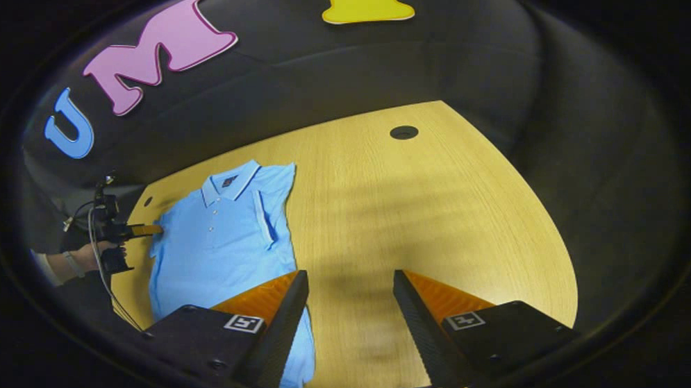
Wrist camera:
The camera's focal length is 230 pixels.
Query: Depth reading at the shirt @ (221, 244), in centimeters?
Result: Roughly 35.8 cm
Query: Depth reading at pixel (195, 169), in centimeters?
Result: Roughly 56.4 cm
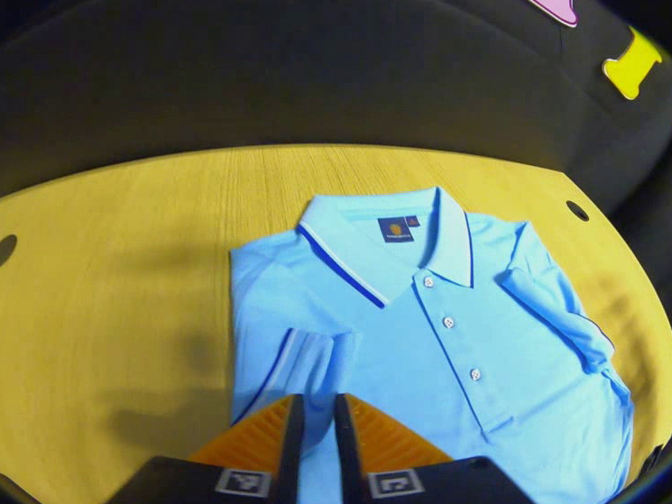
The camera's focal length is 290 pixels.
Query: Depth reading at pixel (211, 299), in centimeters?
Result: Roughly 18.1 cm
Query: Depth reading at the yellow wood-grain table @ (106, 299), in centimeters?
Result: Roughly 16.2 cm
